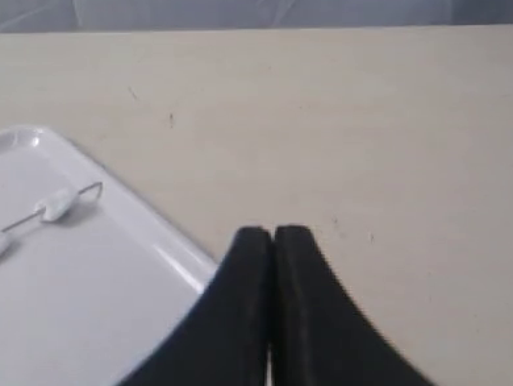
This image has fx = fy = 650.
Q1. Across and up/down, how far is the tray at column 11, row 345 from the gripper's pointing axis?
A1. left: 136 millimetres, down: 167 millimetres

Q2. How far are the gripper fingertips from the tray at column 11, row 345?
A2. 278 millimetres

